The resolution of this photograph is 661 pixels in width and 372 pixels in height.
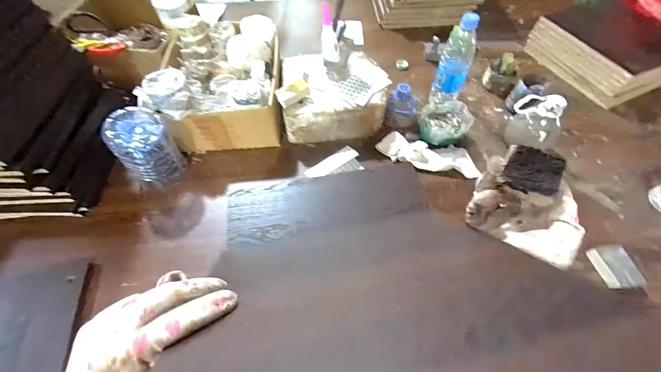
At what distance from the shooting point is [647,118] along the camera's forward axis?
0.706 m

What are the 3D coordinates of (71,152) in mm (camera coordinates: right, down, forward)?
(-505, -65, 547)

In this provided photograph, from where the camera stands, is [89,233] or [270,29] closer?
[89,233]

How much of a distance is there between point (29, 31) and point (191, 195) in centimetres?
36.6

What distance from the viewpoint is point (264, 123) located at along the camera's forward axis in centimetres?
58.9

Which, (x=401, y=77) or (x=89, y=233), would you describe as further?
(x=401, y=77)

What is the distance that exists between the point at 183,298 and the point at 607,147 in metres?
0.925

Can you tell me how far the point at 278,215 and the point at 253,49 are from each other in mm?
434

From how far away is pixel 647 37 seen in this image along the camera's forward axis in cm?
75.9

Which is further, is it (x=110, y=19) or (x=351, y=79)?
(x=110, y=19)

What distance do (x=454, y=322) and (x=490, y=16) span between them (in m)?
1.162

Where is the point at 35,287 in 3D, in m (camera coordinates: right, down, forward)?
(-0.483, 0.166, 0.461)

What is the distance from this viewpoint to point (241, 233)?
1.238 ft

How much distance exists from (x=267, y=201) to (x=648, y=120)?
95.4cm

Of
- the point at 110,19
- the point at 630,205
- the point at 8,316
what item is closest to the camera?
the point at 8,316

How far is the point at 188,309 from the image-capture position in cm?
19.9

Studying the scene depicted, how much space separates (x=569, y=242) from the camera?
24.4cm

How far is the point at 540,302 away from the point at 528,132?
548mm

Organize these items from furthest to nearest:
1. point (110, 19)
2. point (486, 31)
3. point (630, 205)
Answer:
point (486, 31) > point (110, 19) > point (630, 205)

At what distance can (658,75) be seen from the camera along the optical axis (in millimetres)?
669

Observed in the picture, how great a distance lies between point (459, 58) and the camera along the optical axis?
2.020ft

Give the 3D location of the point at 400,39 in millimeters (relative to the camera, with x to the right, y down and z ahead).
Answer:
(220, -460, 883)

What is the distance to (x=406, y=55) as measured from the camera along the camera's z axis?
0.853 meters
